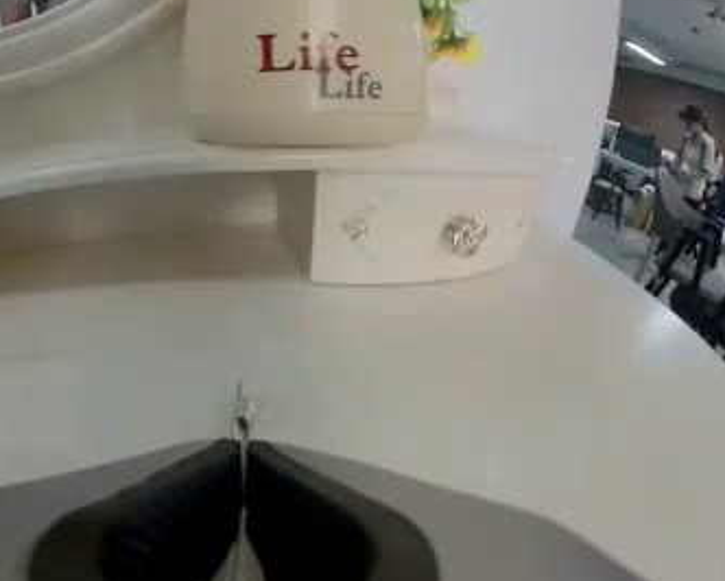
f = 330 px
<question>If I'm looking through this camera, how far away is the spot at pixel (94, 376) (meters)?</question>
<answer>0.118 m</answer>
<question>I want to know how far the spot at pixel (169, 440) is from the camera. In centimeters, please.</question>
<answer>10.6 cm</answer>
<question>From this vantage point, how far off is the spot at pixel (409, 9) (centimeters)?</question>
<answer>11.9 cm</answer>
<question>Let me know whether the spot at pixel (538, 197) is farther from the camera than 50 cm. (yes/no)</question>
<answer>no</answer>
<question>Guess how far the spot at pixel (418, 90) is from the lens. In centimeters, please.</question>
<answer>13.6 cm</answer>
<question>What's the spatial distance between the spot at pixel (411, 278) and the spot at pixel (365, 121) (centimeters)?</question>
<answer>10.9 cm</answer>
